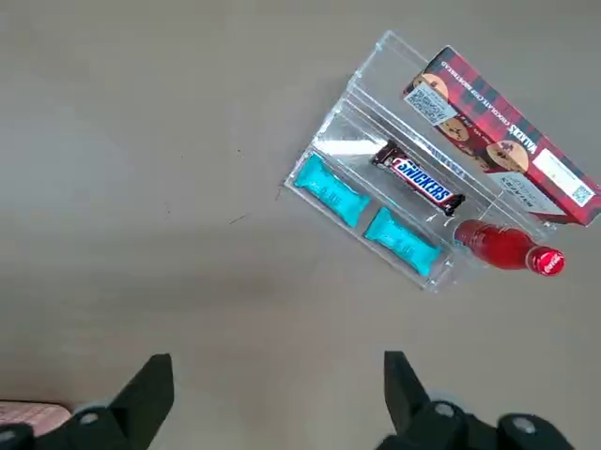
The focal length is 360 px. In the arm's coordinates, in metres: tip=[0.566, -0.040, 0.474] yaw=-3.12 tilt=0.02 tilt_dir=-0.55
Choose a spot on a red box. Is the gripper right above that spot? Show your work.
Red box: pixel (449, 93)
Going straight down, the gripper lands at: (303, 230)
Offset right in the picture ≈ 0.155 m
Offset up in the picture ≈ 0.166 m
Picture right, in the arm's axes = (cos(yaw), sin(yaw)) = (cos(-3.12), sin(-3.12)) = (-1.000, -0.022)
Picture up, in the arm's axes = (-sin(yaw), cos(yaw)) = (0.022, -1.000)
Move = offset right × picture right + offset up × picture up = 0.155 × (-1.000, -0.022) + 0.166 × (0.022, -1.000) = (-0.151, -0.169) m
Goal = tip + move = (0.566, -0.040) + (-0.151, -0.169) = (0.415, -0.209) m
Length of the move = √((-0.151)² + (-0.169)²) = 0.227 m
Lined up (within 0.02 m)? 0.227 ≥ 0.02, so no
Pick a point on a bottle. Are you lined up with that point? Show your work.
Bottle: pixel (508, 248)
Going straight down, the gripper lands at: (303, 230)
Offset right in the picture ≈ 0.238 m
Offset up in the picture ≈ 0.000 m
Picture right, in the arm's axes = (cos(yaw), sin(yaw)) = (cos(-3.12), sin(-3.12)) = (-1.000, -0.022)
Picture up, in the arm's axes = (-sin(yaw), cos(yaw)) = (0.022, -1.000)
Move = offset right × picture right + offset up × picture up = 0.238 × (-1.000, -0.022) + 0.000 × (0.022, -1.000) = (-0.238, -0.005) m
Goal = tip + move = (0.566, -0.040) + (-0.238, -0.005) = (0.328, -0.045) m
Length of the move = √((-0.238)² + (-0.005)²) = 0.238 m
Lined up (within 0.02 m)? 0.238 ≥ 0.02, so no
